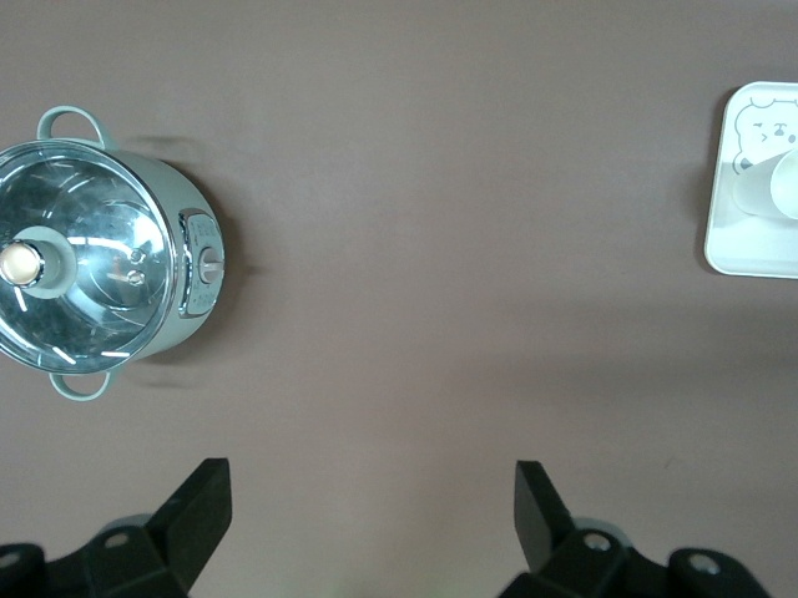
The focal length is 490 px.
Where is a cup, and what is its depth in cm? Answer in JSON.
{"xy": [766, 187], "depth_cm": 49.9}
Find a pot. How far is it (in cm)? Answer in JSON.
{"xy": [112, 249], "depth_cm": 54.7}
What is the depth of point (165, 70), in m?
0.588
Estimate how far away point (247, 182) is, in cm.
60.2
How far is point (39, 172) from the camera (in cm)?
49.4
